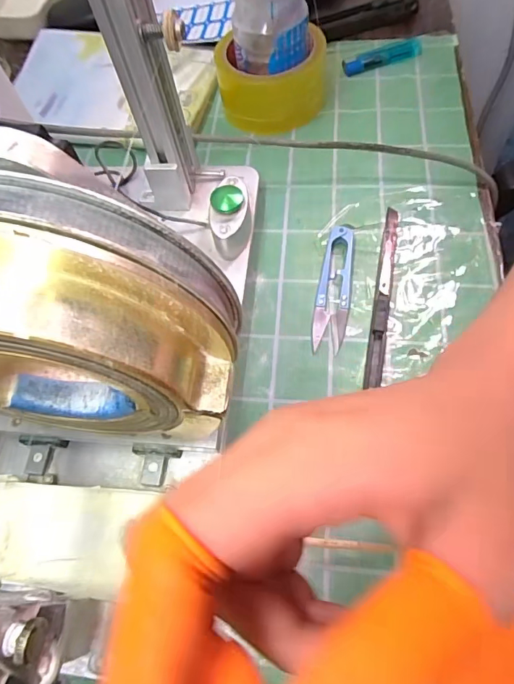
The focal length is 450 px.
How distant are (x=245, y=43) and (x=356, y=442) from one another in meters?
0.379

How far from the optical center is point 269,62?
1.246ft

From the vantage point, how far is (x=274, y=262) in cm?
35.0

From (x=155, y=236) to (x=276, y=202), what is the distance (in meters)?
0.267

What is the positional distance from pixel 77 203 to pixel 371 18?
1.587ft

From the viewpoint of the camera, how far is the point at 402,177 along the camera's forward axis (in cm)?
37.7

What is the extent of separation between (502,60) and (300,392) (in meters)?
0.554

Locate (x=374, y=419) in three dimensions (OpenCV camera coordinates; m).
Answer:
(0.031, 0.020, 0.118)

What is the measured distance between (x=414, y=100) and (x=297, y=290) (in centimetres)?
23.6

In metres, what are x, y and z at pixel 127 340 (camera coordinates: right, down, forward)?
(-0.036, 0.000, 0.126)

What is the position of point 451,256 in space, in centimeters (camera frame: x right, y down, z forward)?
(14.5, -6.4, 33.5)

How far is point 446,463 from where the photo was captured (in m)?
0.111

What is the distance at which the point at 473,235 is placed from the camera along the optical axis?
343 millimetres

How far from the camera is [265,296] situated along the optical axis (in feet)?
1.104

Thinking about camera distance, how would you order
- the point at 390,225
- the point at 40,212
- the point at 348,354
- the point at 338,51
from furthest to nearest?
1. the point at 338,51
2. the point at 390,225
3. the point at 348,354
4. the point at 40,212

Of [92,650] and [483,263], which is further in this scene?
[483,263]

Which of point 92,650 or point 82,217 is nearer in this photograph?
point 82,217

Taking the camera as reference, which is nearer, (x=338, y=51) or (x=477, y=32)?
(x=338, y=51)

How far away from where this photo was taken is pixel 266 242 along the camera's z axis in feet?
1.187

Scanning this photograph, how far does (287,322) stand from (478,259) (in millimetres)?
150

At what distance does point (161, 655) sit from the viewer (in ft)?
0.313

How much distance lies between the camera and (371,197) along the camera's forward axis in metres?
0.370

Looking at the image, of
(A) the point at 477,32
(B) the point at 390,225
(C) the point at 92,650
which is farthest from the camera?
(A) the point at 477,32
